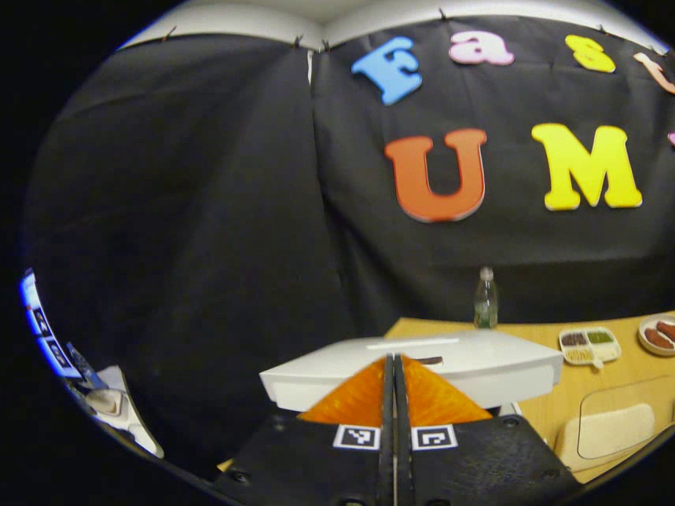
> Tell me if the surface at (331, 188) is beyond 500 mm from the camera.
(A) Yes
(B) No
A
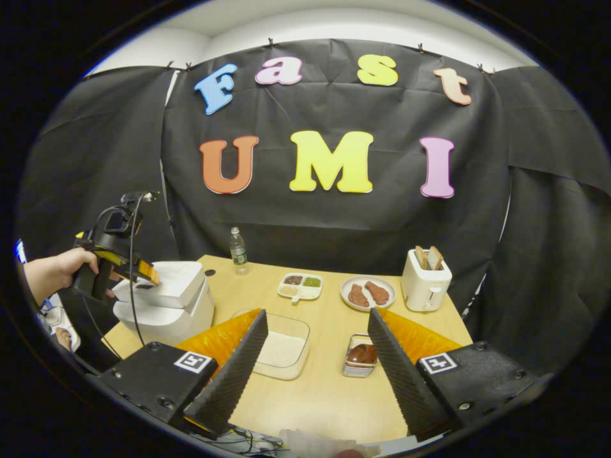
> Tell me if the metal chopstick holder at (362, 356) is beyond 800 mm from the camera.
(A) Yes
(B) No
B
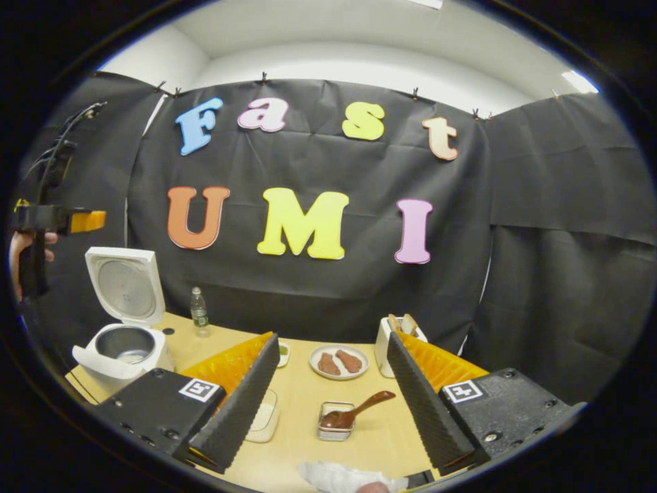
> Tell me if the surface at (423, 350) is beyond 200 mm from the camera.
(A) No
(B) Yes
A
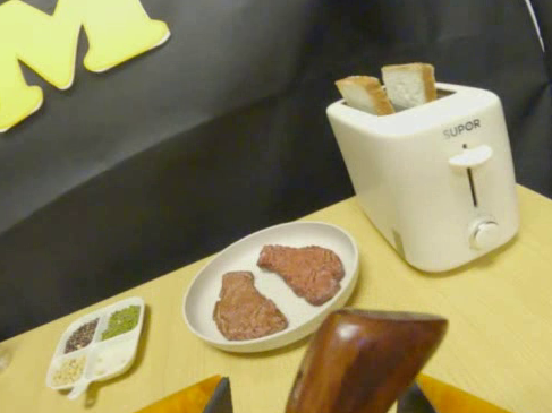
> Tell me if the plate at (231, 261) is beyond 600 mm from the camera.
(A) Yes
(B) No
B
